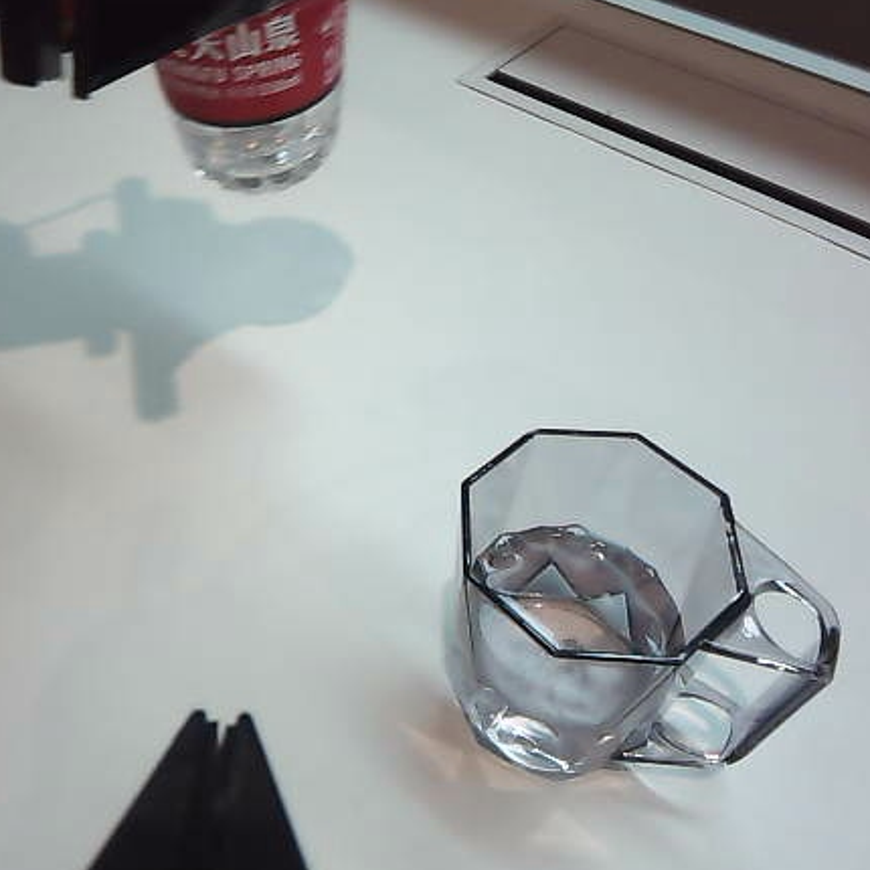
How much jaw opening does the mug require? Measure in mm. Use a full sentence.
The span of the mug from edge to edge is 103 millimetres.
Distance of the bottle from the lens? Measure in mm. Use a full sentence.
The bottle is at a depth of 319 millimetres.
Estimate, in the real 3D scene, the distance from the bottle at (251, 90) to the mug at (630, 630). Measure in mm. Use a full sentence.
The mug at (630, 630) lies at a distance from the bottle at (251, 90) of about 233 millimetres.
